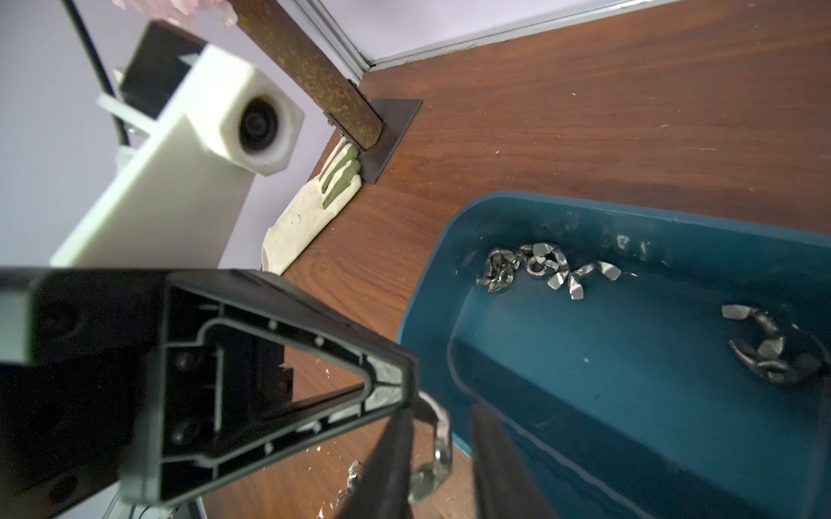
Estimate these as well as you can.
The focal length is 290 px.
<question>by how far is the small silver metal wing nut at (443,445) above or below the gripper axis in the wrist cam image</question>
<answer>Down 0.007 m.</answer>
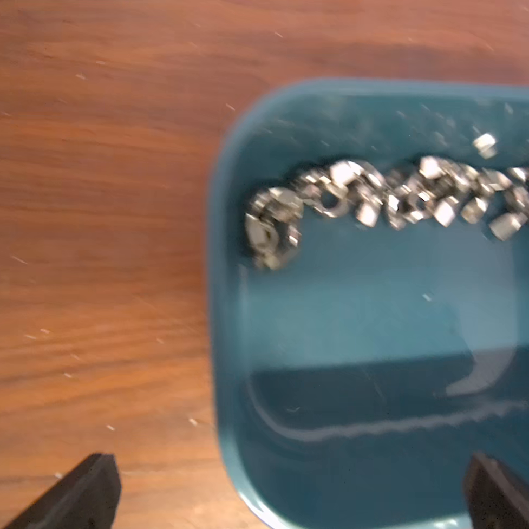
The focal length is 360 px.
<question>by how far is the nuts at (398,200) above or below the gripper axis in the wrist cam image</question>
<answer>Up 0.022 m.</answer>
